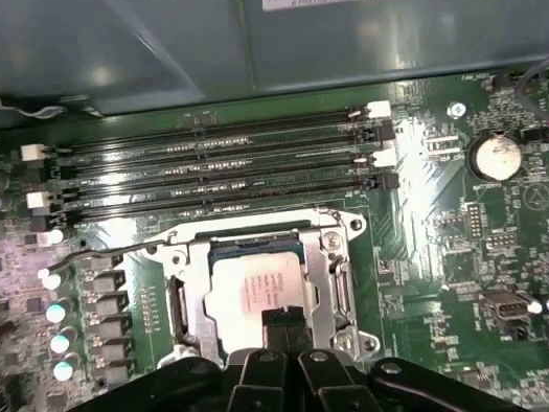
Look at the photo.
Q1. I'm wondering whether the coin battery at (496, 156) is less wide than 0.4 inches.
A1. no

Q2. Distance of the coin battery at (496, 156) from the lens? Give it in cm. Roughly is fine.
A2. 18 centimetres

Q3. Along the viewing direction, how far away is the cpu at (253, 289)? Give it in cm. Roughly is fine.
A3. 18 centimetres

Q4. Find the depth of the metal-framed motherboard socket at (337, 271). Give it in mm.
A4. 184 millimetres

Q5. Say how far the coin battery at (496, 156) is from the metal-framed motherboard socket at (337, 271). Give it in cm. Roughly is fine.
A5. 9 centimetres

